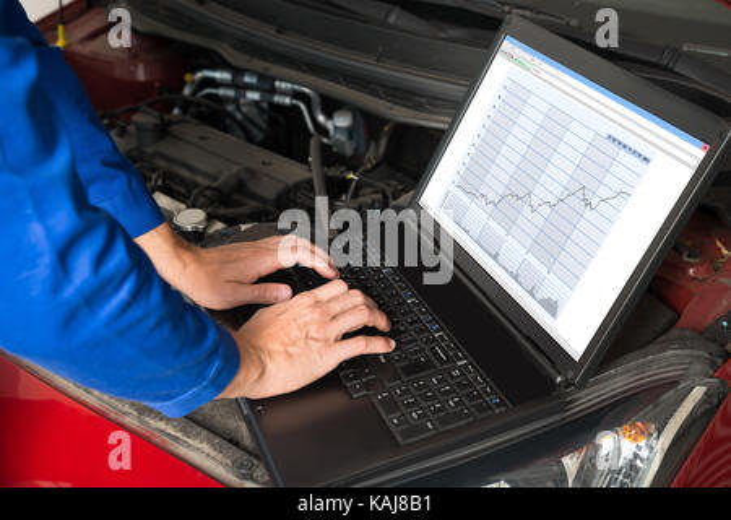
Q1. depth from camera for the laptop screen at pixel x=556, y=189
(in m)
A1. 0.803 metres

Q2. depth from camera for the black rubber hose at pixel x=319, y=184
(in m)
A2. 1.095 metres

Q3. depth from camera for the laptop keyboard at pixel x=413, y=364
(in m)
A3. 0.796 metres

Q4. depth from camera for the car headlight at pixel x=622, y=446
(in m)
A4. 0.709 metres

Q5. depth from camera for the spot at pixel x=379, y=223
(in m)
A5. 1.006 metres

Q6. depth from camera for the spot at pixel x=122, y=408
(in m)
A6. 0.811 metres

